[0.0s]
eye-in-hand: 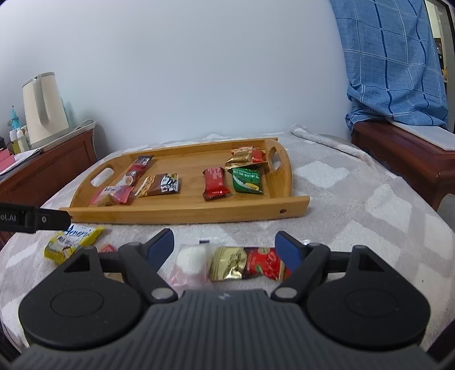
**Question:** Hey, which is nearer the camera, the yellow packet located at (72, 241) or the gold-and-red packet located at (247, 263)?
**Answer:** gold-and-red packet

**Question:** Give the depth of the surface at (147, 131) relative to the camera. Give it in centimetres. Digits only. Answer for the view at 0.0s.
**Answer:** 74.1

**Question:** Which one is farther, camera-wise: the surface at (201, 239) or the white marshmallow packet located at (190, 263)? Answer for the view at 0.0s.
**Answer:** surface at (201, 239)

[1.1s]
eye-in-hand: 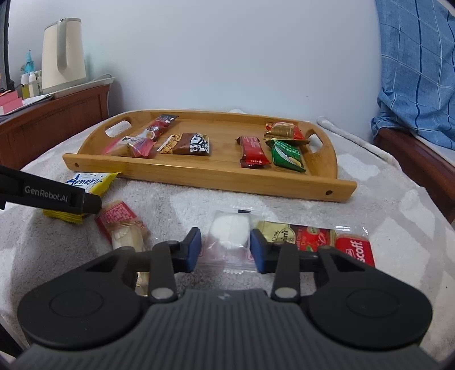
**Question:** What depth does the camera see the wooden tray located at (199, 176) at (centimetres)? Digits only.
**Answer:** 22.0

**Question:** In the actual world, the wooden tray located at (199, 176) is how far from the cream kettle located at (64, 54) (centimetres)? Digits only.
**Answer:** 56.1

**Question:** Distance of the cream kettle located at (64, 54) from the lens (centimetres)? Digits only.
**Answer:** 37.7

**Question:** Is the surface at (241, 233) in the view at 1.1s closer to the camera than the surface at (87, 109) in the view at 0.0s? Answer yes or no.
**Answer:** Yes

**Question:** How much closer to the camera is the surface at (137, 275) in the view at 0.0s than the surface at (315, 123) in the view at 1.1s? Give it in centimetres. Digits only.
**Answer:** 52.6

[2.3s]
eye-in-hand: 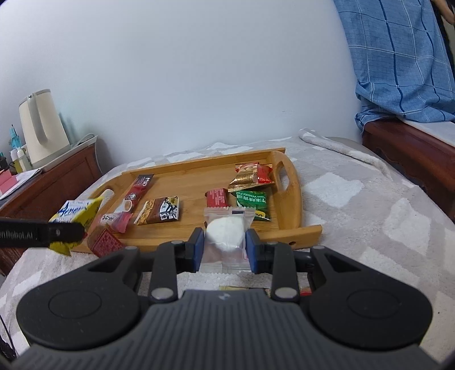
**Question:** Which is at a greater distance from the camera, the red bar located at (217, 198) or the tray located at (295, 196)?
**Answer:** red bar

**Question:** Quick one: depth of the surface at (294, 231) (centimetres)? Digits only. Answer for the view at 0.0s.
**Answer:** 22.3

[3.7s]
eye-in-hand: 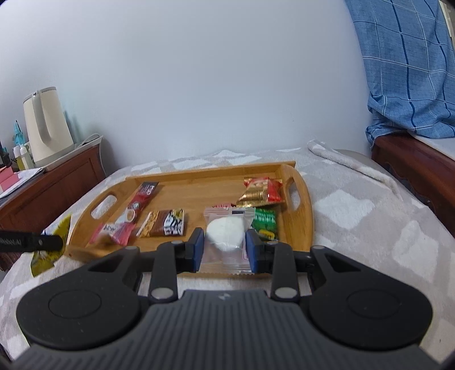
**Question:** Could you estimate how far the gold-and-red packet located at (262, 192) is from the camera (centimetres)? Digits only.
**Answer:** 28.0

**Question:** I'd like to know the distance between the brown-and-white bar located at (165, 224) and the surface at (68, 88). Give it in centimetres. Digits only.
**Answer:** 83.0

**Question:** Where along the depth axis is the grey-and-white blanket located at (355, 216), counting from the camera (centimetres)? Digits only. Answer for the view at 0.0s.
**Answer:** 22.9

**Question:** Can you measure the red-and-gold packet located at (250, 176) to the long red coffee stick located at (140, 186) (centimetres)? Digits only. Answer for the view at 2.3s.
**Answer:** 21.7

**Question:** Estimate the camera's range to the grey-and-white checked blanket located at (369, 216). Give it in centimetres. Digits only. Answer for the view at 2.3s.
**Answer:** 22.6

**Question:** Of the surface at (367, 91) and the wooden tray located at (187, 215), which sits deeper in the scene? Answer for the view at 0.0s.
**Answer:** surface at (367, 91)

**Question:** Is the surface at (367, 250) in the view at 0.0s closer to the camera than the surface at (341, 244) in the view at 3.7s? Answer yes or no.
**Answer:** Yes

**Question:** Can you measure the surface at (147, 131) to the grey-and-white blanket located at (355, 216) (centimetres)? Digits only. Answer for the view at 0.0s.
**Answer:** 72.0

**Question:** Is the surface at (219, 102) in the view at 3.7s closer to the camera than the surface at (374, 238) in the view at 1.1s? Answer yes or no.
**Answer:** No

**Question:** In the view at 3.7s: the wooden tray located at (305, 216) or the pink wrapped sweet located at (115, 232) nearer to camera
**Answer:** wooden tray

